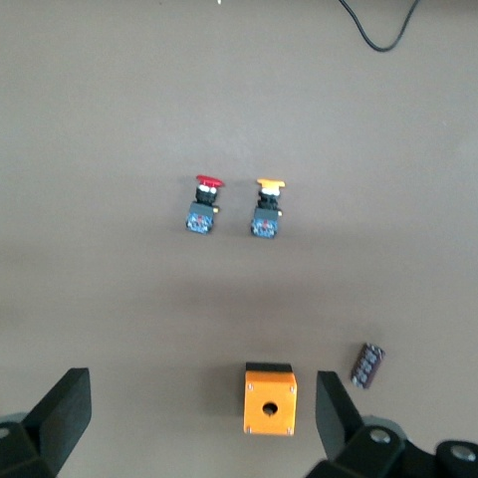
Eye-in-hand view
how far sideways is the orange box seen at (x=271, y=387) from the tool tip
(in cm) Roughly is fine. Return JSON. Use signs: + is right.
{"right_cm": 7}
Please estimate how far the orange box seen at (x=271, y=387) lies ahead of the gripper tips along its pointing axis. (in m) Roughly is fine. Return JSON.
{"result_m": 0.35}
